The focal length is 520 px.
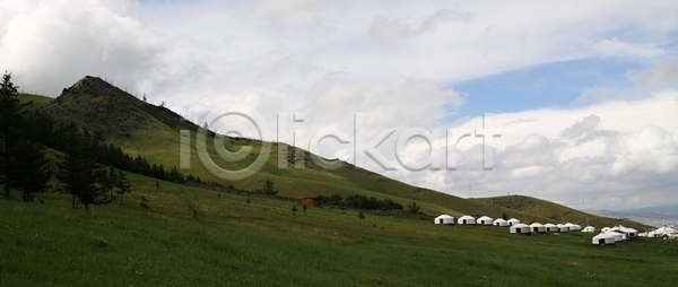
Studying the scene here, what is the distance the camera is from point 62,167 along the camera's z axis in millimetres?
43594

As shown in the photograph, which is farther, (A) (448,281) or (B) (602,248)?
(B) (602,248)

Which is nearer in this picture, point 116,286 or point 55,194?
point 116,286

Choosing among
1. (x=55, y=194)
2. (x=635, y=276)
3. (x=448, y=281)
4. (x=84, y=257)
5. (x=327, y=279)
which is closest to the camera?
(x=84, y=257)

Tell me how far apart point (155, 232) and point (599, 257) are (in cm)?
4987

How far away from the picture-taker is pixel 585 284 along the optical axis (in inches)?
1284

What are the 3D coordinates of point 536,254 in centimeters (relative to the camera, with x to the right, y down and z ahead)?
(1970, 1112, 5156)

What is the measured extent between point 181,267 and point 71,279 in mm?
4938

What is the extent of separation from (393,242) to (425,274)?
2038cm

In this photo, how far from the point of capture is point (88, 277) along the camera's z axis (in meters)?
14.8

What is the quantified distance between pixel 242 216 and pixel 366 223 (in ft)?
73.7

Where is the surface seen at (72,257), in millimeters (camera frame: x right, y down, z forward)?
(-8732, 3726, 16938)

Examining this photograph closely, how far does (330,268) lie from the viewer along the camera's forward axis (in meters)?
26.2

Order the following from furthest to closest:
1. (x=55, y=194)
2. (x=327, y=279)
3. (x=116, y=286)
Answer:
(x=55, y=194)
(x=327, y=279)
(x=116, y=286)

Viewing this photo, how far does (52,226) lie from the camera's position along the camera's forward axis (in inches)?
851

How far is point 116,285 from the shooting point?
14523mm

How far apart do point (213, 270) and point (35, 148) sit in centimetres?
3114

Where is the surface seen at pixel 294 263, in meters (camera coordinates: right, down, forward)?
(-2.17, 5.86, 25.14)

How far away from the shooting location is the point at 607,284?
33906mm

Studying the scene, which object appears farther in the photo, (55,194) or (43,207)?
(55,194)

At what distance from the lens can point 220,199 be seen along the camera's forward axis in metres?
78.5

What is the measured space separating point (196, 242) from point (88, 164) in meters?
24.6

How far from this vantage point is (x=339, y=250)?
109ft
